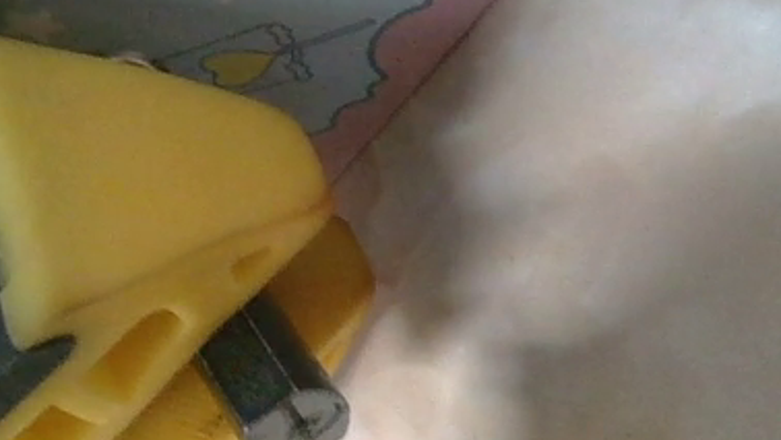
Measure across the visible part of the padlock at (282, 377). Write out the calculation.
Actual size ≈ 1.1 cm
Edges: (232, 412), (312, 358)
Apparent size = √((312 - 232)² + (412 - 358)²) = 97 px
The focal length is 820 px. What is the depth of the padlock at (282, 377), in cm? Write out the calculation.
Depth = focal length × actual size / apparent size = 820 × 1.1 / 97 = 9.3 cm
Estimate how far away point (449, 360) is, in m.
0.12
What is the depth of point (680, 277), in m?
0.08
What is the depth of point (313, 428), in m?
0.10
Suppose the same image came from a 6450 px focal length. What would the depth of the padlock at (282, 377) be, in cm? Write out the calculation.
Depth = focal length × actual size / apparent size = 6450 × 1.1 / 97 = 73.1 cm
